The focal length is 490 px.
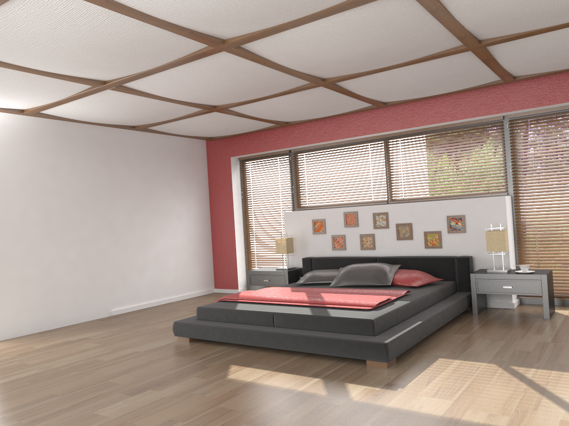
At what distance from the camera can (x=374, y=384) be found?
3.17 metres

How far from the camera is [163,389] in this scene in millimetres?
3309

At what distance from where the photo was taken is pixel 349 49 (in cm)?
363

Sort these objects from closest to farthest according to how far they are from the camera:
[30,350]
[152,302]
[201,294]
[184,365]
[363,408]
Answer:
1. [363,408]
2. [184,365]
3. [30,350]
4. [152,302]
5. [201,294]

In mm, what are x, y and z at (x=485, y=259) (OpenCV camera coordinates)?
(2191, 512, 5376)

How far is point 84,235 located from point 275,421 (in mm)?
4225

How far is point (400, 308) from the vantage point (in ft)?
13.4

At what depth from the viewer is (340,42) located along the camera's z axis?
3.50 metres

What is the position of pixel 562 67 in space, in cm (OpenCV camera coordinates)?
(259, -136, 459)

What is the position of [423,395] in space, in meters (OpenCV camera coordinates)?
(0.82, 1.08, 2.92)

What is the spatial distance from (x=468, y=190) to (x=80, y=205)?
15.2ft

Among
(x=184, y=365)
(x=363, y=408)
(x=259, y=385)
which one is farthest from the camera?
(x=184, y=365)

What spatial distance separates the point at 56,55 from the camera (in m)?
3.41

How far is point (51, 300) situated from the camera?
5654 mm

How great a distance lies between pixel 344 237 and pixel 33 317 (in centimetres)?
376

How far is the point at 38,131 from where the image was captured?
5.64m

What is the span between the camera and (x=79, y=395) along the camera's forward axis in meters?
3.30

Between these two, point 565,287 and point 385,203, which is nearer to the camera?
point 565,287

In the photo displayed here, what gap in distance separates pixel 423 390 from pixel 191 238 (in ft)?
16.7

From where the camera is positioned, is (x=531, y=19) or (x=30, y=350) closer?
(x=531, y=19)

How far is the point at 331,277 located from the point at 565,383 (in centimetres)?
295

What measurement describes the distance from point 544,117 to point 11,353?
232 inches

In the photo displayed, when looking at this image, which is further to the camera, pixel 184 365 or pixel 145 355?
pixel 145 355
